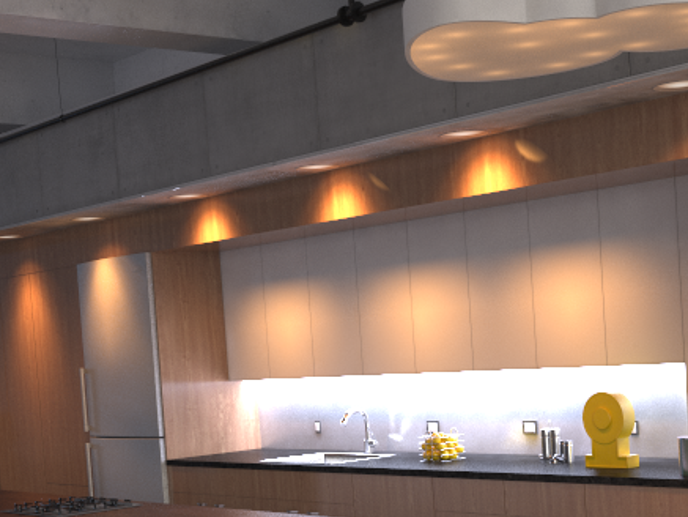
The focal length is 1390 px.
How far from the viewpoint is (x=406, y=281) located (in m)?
8.27

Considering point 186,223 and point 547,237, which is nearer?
point 547,237

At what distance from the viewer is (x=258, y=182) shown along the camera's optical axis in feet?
27.1

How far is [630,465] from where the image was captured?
22.0ft

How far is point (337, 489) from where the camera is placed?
312 inches

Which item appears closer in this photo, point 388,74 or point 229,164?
point 388,74

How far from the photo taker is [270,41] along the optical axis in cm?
736

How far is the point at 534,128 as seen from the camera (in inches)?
266

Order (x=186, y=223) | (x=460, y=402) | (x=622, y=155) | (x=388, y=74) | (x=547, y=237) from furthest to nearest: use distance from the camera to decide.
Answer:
(x=186, y=223), (x=460, y=402), (x=547, y=237), (x=388, y=74), (x=622, y=155)

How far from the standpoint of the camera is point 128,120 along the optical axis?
8660 mm

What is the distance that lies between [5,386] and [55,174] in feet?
8.19

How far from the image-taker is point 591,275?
7.18 meters

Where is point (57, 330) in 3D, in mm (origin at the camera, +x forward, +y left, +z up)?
(10466, 2137, -539)

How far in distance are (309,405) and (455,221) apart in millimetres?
2067

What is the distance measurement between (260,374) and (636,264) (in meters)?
3.28

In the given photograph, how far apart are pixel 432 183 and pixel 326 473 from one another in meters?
1.86

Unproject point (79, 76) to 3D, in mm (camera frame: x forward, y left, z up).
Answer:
(10622, 1959, 1329)

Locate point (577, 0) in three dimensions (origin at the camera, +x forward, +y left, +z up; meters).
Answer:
(4.23, -0.69, 0.75)

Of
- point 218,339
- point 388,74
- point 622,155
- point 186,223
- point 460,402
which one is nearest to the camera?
point 622,155

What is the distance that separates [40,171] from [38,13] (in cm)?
249

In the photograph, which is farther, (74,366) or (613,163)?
(74,366)

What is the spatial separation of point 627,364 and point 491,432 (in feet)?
4.27

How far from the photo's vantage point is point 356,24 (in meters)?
6.99
